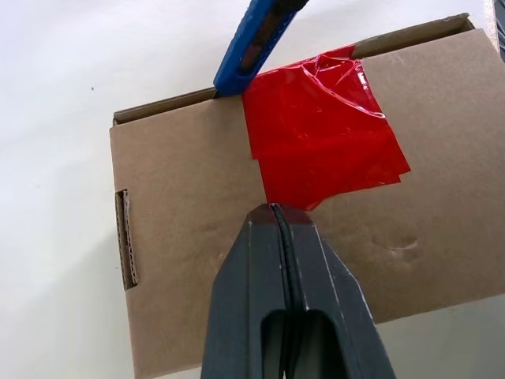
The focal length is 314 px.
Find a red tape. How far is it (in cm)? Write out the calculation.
Location: (319, 127)
Edges: (251, 154), (381, 110)
Apparent size = sqrt((381 - 251)^2 + (154 - 110)^2) = 137 px
True size: about 4.9 cm
Depth = focal length * true size / apparent size = 314 * 4.9 / 137 = 11.2 cm
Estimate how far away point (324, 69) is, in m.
0.118
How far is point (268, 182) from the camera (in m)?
0.106
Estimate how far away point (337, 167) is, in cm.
10.4
